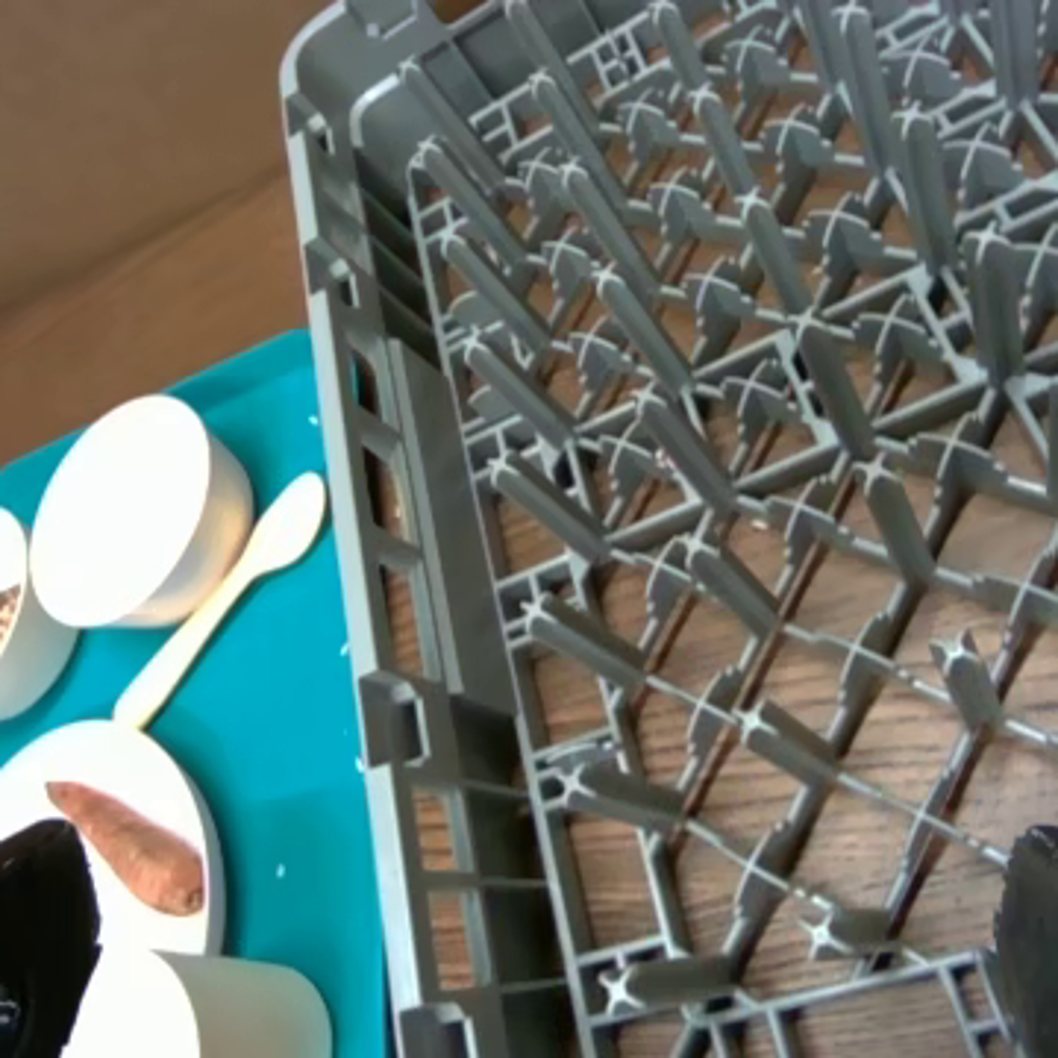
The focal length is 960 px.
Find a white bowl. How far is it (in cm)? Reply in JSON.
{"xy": [145, 515], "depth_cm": 45.9}
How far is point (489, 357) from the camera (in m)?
0.335
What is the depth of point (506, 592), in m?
0.382
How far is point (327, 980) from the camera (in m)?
0.375
